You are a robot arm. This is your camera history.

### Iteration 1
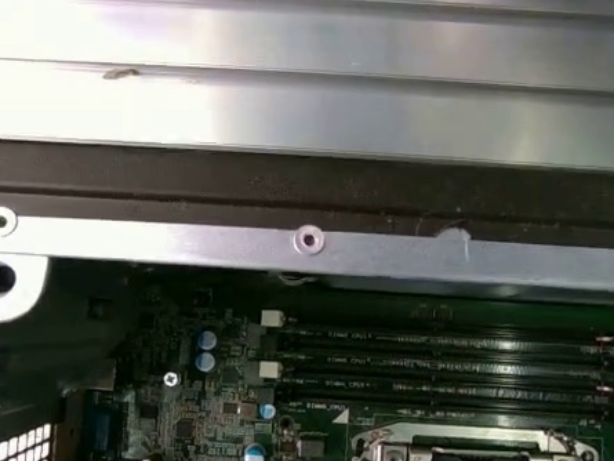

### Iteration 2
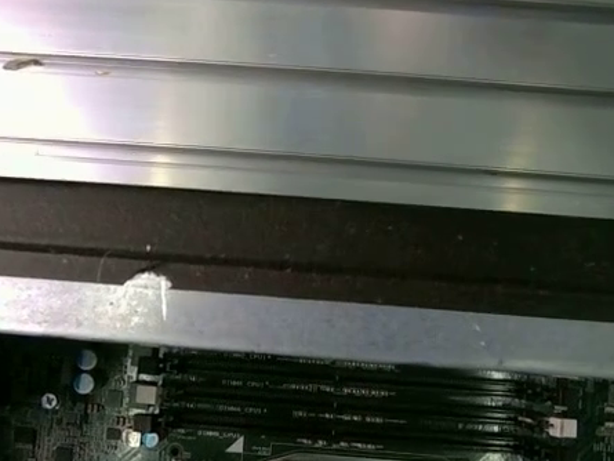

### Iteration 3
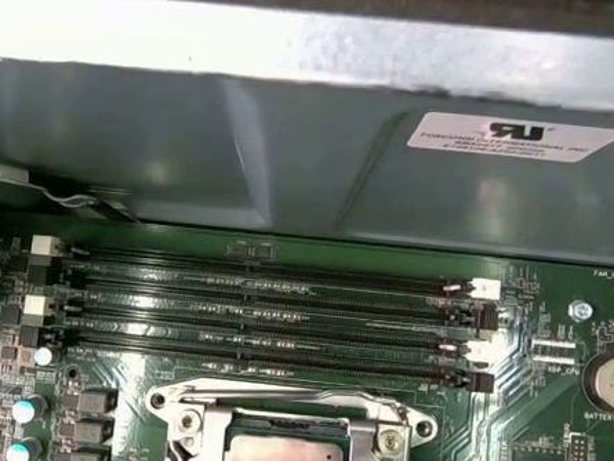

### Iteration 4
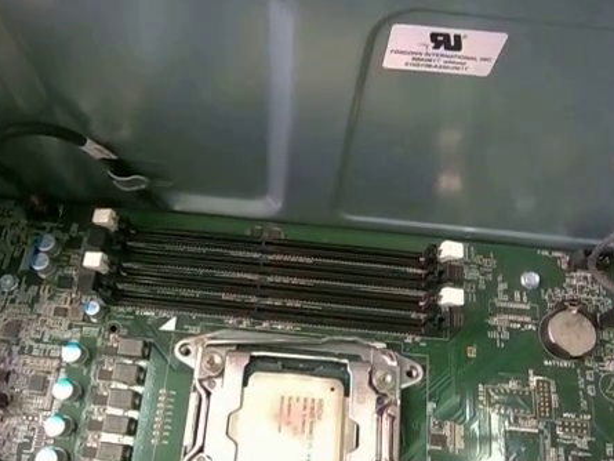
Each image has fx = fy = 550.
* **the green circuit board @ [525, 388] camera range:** 8.9 inches.
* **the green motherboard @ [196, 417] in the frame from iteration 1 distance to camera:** 8.8 inches.
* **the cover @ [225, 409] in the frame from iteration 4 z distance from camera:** 8.2 inches.
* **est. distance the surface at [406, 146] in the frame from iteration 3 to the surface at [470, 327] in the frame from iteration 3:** 4.0 inches.
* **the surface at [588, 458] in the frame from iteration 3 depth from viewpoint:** 7.5 inches.
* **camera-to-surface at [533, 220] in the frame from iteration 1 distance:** 3.5 inches.
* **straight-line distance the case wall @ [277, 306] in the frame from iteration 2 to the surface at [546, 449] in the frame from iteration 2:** 7.2 inches.
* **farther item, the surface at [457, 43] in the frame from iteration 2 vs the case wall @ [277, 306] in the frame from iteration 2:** The surface at [457, 43] in the frame from iteration 2.
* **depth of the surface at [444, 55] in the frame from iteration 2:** 10.2 inches.
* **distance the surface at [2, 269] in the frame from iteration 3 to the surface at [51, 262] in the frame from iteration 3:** 1.1 inches.
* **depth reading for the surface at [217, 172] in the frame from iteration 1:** 3.4 inches.
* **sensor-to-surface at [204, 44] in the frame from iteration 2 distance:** 10.1 inches.
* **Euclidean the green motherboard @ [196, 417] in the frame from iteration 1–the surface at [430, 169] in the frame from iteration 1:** 6.9 inches.
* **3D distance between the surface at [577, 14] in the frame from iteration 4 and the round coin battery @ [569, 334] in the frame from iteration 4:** 5.5 inches.
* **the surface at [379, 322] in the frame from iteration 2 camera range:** 2.5 inches.
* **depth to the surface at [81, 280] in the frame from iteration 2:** 2.5 inches.
